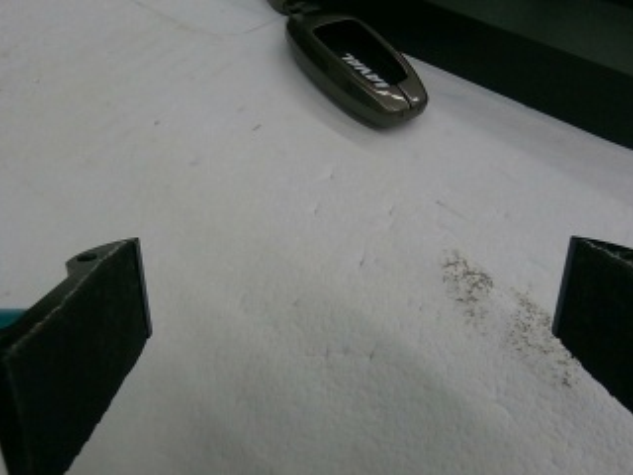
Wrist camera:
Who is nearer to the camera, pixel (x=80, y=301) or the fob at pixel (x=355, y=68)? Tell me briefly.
Looking at pixel (x=80, y=301) and the fob at pixel (x=355, y=68), the camera sits closer to pixel (x=80, y=301).

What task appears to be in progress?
The gripper may be about to approach or pick up the dark, oval object with lettering on it, although the photo does not confirm this.

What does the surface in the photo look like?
It is a white, slightly textured surface with small dents and some dark speckled marks.

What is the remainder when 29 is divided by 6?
The remainder is 5.

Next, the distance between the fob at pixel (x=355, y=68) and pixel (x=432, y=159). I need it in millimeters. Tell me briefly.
The 3D distance between the fob at pixel (x=355, y=68) and pixel (x=432, y=159) comes to 53 millimeters.

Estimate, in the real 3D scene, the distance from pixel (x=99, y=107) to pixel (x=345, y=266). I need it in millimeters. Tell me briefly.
Pixel (x=99, y=107) and pixel (x=345, y=266) sit about 133 millimeters from each other.

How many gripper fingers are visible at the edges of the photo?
Two gripper fingers are visible.

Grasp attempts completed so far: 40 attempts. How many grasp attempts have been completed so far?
40 attempts

